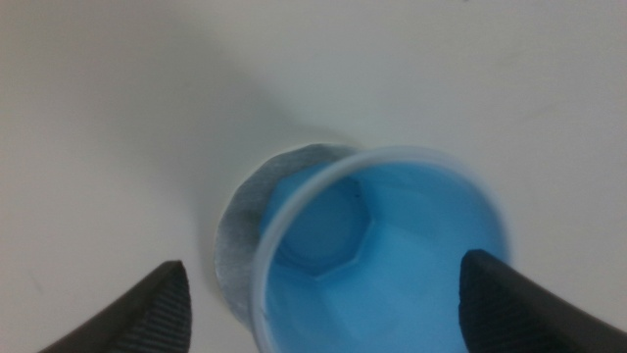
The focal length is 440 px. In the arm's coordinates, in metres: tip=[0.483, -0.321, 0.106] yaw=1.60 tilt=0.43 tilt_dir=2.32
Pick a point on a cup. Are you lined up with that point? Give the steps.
Cup: pixel (377, 259)
Spot straight below the gripper: (271, 240)
Gap right in the picture ≈ 0.051 m
Gap up in the picture ≈ -0.014 m
Picture right, in the arm's axes = (cos(yaw), sin(yaw)) = (cos(1.60), sin(1.60)) = (-0.029, 1.000)
Picture up, in the arm's axes = (-sin(yaw), cos(yaw)) = (-1.000, -0.029)
Move = gap right · picture right + gap up · picture up = 0.051 · (-0.029, 1.000) + (-0.014) · (-1.000, -0.029) = (0.013, 0.051) m
New position = tip + move = (0.483, -0.321) + (0.013, 0.051) = (0.496, -0.270) m
Distance to move = √(0.013² + 0.051²) = 0.053 m
Lined up (within 0.02 m)? 0.053 ≥ 0.02, so no
